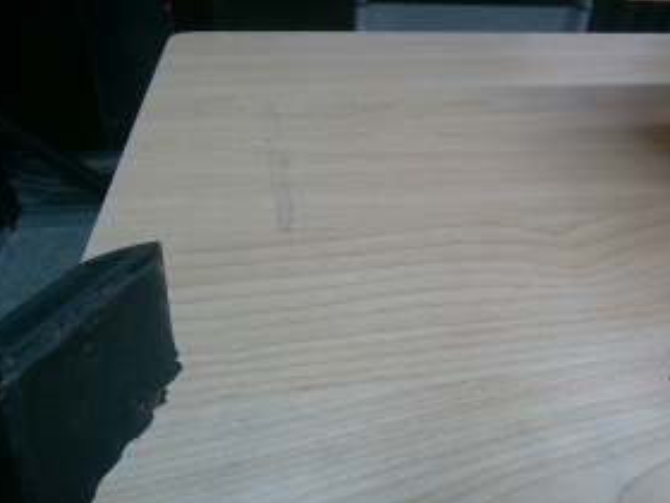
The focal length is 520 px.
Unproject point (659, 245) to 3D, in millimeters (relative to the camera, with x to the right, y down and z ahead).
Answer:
(178, -3, 271)

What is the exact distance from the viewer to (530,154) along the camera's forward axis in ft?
1.139

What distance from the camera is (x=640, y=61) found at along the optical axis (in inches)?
19.44

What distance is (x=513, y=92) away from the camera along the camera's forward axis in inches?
16.98

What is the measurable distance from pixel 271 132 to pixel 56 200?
4.210ft

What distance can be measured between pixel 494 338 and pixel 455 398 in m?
0.037

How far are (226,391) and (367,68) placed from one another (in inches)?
13.86

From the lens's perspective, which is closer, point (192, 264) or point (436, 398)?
point (436, 398)

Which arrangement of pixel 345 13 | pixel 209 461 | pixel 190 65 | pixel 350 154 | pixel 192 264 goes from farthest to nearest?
pixel 345 13 > pixel 190 65 > pixel 350 154 > pixel 192 264 > pixel 209 461

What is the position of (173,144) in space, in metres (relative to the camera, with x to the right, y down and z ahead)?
(-0.108, -0.072, 0.360)

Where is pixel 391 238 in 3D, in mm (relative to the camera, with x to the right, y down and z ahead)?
(31, -7, 280)

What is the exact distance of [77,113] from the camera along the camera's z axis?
145.2 centimetres

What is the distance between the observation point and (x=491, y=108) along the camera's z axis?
40.2 cm

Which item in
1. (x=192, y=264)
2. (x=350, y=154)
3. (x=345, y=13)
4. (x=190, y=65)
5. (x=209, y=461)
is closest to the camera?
(x=209, y=461)

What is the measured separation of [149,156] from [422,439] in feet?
0.837

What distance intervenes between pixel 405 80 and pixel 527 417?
0.333 metres

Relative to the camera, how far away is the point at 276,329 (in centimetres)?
23.2

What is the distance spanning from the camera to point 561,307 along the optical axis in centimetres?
23.7

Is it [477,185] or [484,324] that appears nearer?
[484,324]

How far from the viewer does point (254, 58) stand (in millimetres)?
487

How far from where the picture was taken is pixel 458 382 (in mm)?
207

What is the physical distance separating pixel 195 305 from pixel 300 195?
0.099m

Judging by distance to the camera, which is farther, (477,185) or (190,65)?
(190,65)
